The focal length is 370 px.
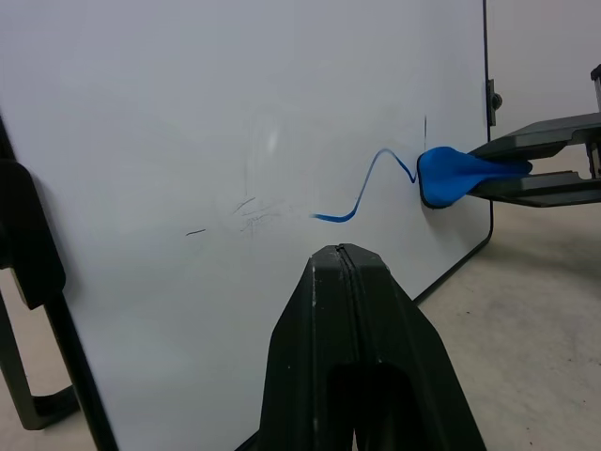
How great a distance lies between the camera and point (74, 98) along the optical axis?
0.336 ft

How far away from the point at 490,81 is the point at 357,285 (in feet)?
0.970

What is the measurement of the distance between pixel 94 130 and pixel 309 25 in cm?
10.2

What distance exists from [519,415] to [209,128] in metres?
0.169

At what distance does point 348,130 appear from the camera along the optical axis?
17.9cm

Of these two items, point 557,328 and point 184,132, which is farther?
point 557,328

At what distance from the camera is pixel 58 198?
0.332 ft

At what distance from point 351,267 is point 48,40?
10.0 centimetres

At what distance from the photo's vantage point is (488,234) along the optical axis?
302 millimetres

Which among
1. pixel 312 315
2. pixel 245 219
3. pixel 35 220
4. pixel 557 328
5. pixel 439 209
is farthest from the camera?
pixel 439 209

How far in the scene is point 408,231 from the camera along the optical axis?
8.69 inches

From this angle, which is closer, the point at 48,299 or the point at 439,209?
the point at 48,299

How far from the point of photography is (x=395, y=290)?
0.072 metres

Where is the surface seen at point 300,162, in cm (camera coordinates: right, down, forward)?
(0.0, -2.8, 15.9)

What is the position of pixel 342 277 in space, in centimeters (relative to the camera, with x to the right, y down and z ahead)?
(0.8, 1.0, 7.4)

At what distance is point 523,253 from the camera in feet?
0.890

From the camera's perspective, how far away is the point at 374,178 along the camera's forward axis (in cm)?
19.5

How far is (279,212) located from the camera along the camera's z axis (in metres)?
0.152

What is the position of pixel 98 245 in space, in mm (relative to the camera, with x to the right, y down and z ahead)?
(-60, 6, 108)

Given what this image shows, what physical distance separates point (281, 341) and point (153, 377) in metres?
0.074

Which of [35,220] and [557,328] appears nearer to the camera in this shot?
[35,220]

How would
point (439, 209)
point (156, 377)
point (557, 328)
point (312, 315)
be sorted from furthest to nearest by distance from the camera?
1. point (439, 209)
2. point (557, 328)
3. point (156, 377)
4. point (312, 315)
